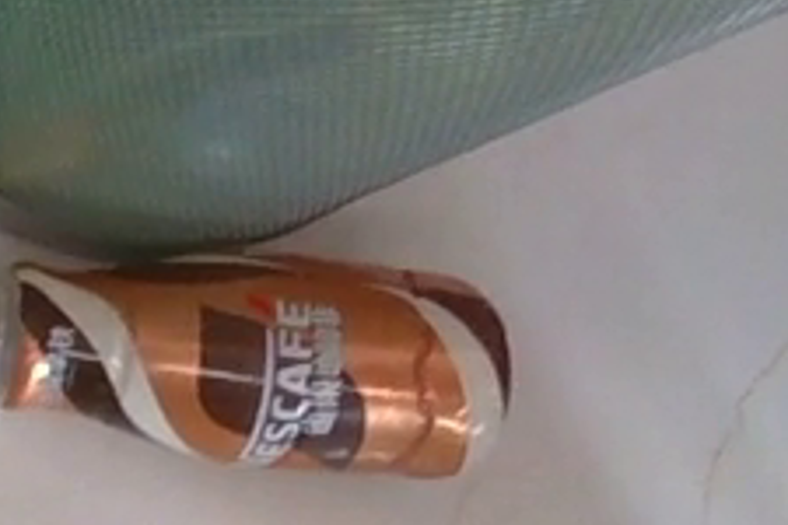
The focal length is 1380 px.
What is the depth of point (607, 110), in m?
0.53
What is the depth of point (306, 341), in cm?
35.1
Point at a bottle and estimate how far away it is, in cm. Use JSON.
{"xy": [257, 362], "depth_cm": 34.6}
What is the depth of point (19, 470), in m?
0.36
